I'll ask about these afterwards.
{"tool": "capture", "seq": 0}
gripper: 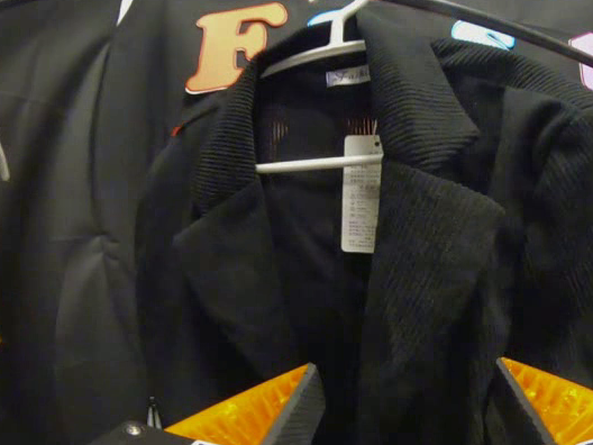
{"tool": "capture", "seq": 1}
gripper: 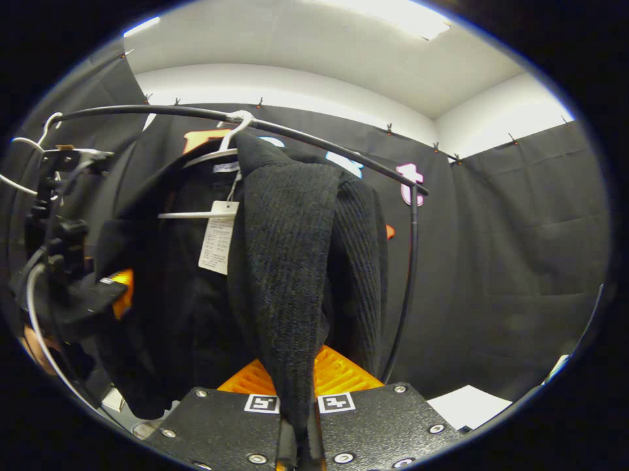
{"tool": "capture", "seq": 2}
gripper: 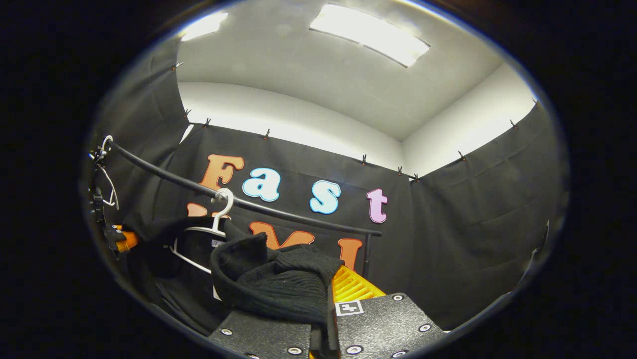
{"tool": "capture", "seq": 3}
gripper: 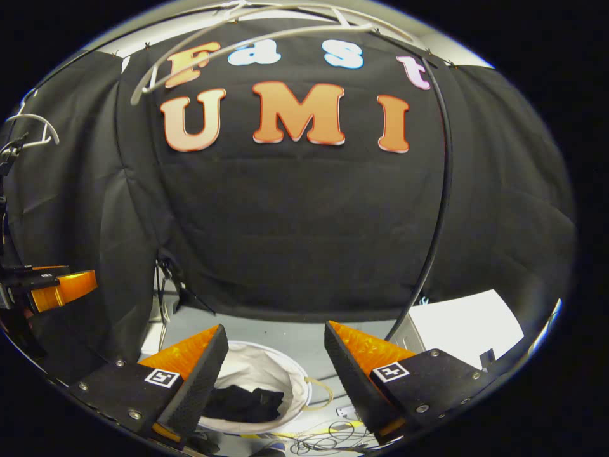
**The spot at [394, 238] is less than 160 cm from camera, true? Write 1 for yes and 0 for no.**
1

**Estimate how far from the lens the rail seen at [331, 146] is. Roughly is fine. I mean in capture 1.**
I'd estimate 35 cm.

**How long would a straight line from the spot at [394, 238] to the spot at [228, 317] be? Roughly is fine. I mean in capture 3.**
About 104 cm, straight-line.

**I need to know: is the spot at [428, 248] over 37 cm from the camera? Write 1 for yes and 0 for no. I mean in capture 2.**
1

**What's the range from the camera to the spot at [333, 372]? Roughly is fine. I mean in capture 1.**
8 cm or so.

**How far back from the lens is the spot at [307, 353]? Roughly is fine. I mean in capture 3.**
Estimated at 89 cm.

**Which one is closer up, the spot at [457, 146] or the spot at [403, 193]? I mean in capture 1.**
Closer: the spot at [403, 193]

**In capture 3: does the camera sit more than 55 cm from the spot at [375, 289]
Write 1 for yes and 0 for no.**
1

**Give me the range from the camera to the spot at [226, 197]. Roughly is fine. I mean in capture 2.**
Approximately 28 cm.

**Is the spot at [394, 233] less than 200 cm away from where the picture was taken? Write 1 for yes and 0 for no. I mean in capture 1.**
1

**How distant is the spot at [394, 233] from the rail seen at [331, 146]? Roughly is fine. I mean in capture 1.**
approx 75 cm

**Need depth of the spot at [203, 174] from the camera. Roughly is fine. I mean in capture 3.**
About 81 cm.

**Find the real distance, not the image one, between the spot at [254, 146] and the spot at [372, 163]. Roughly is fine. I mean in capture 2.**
It comes to 92 cm.

